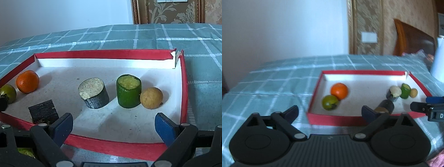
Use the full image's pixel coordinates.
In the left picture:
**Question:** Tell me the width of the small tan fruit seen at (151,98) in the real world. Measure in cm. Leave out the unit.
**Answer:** 3.0

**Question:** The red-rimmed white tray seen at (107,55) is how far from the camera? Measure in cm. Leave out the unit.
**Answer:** 31.8

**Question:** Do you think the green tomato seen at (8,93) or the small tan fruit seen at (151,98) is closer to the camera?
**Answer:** small tan fruit

